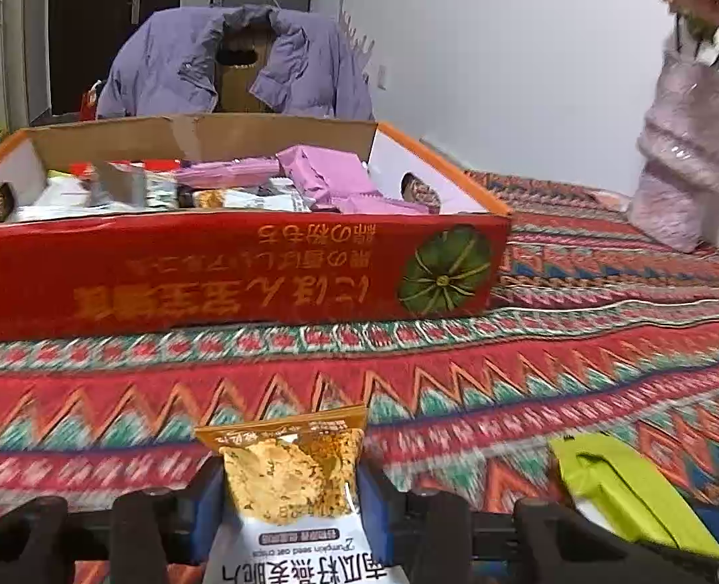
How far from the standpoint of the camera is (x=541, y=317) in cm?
32.7

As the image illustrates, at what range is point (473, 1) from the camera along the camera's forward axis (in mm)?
1144

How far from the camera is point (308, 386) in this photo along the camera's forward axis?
0.233 meters

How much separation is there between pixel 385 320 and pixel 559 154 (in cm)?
81.5

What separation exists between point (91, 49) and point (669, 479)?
476.9 centimetres

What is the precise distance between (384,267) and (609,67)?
78.9 cm

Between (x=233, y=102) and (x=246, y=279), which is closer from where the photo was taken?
(x=246, y=279)

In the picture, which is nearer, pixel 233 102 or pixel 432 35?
pixel 233 102

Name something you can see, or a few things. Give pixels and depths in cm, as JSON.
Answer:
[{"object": "orange-and-white crisp packet", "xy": [290, 498], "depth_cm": 12.6}, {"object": "red cardboard box", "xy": [217, 279], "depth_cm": 24.0}, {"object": "purple jacket", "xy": [191, 49], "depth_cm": 94.3}]

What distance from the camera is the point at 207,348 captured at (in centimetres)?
24.4

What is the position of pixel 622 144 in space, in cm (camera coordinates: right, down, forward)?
(47.0, -26.8, 77.4)

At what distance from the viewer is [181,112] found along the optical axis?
980mm

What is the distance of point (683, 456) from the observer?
230 millimetres

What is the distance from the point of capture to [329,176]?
379 millimetres

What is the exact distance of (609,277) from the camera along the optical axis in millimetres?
410

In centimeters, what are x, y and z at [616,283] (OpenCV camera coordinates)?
(22.8, -1.3, 40.2)

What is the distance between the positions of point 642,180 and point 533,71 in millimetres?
527
